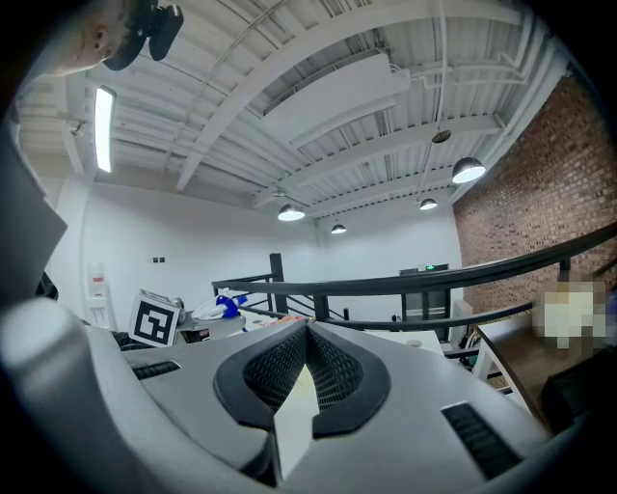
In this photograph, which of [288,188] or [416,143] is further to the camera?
[288,188]

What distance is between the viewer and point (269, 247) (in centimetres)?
403.1

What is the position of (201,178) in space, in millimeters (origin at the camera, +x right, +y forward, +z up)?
(-2293, 2552, 1415)

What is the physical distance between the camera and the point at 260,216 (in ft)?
12.846

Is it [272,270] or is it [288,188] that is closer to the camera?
[272,270]

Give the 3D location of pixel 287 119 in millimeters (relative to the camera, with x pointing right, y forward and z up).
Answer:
(-257, 1427, 1520)

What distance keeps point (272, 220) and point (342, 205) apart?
2.260 m

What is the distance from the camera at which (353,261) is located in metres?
5.720

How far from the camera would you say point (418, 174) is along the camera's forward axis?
10.767ft

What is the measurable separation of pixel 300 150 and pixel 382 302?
566.4 cm

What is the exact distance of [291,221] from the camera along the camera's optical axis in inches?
193.87

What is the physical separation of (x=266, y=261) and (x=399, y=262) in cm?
464.0

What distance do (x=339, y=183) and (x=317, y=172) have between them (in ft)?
3.907

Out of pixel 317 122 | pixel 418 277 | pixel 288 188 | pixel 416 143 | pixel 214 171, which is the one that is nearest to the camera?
pixel 418 277

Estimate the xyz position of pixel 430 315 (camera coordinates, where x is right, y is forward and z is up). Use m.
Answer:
(4.972, 4.604, -2.870)

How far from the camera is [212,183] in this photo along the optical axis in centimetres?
281.6

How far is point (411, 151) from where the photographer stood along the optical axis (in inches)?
97.39

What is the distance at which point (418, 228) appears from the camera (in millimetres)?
4523

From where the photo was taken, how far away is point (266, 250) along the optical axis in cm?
393.9

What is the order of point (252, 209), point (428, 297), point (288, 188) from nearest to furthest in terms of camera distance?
point (288, 188), point (252, 209), point (428, 297)

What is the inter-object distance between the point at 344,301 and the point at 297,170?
5.203 meters

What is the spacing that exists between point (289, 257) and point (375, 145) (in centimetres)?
375.9

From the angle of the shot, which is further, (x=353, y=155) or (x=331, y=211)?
(x=331, y=211)
